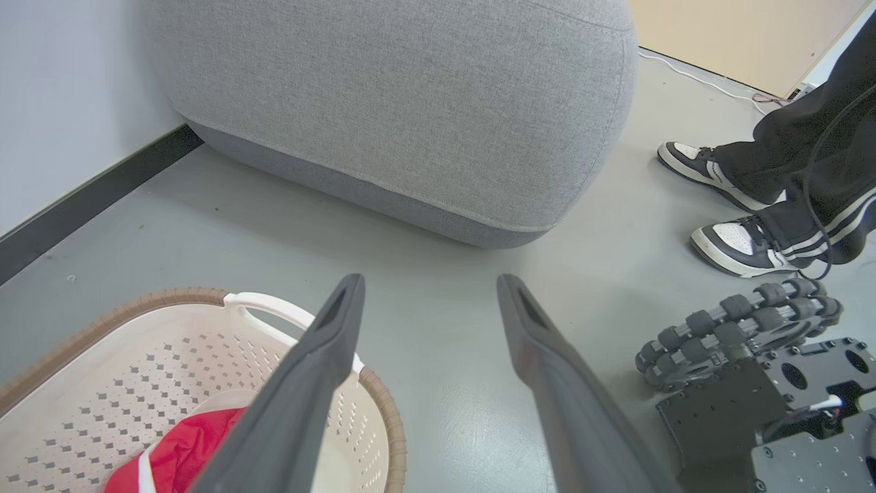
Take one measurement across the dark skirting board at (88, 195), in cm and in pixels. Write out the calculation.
Physical size ≈ 4.2 cm
Edge pixels: (81, 185), (101, 212)
Apparent size = √((101 - 81)² + (212 - 185)²) = 34 px
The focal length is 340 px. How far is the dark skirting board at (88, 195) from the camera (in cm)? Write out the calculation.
Distance from the camera = focal length × physical size / apparent size = 340 × 4.2 / 34 = 42.0 cm
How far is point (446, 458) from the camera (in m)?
0.336
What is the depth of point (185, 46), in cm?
36.1
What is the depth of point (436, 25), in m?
0.282
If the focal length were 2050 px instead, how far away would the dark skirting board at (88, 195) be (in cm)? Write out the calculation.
Distance from the camera = focal length × physical size / apparent size = 2050 × 4.2 / 34 = 253.2 cm
